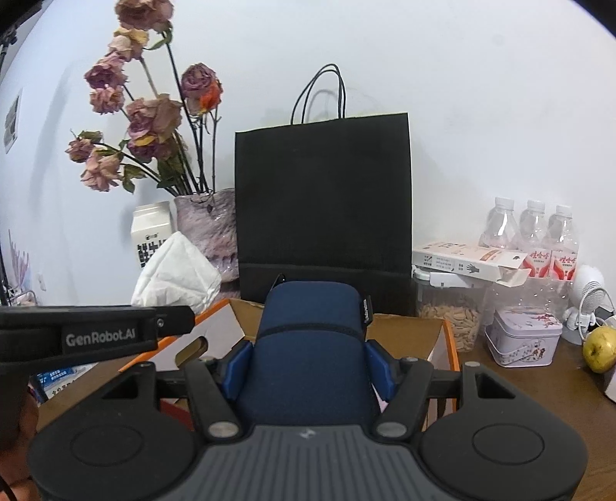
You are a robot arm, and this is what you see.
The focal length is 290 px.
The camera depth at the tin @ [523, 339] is 30.0 centimetres.
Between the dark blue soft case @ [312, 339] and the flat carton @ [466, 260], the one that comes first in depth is the dark blue soft case.
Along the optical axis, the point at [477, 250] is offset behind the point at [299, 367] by 23.3 centimetres.
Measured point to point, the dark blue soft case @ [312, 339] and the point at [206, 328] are 29.9 centimetres apart.
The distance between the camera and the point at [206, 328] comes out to 38.4 centimetres.
